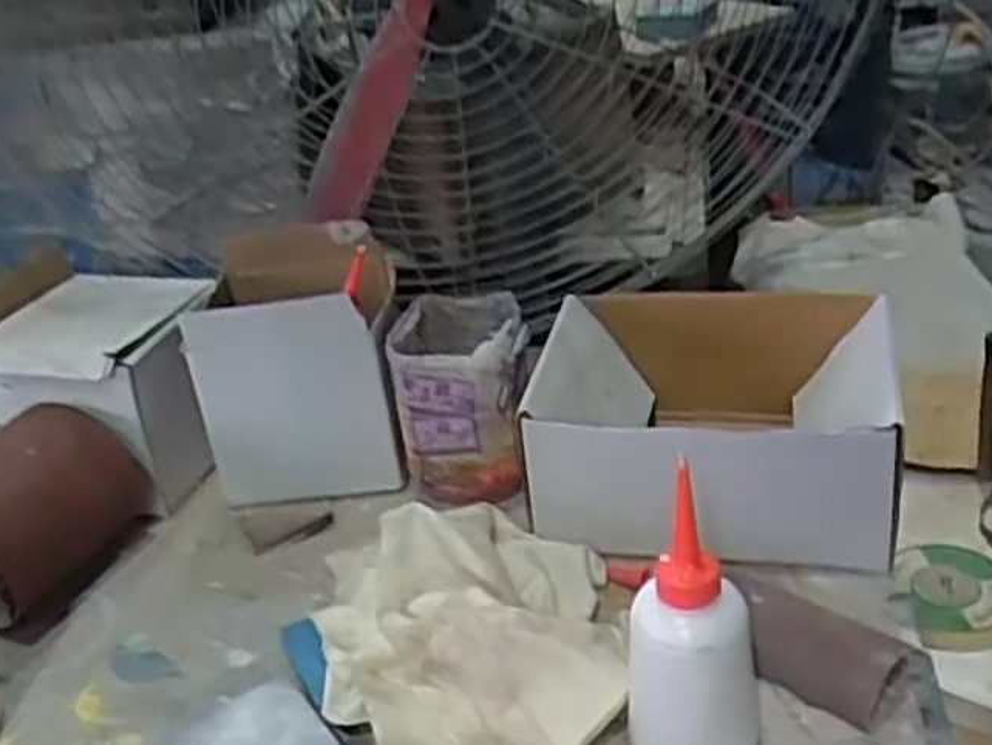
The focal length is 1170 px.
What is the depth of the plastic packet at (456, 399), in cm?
80.5
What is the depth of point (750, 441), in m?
0.697
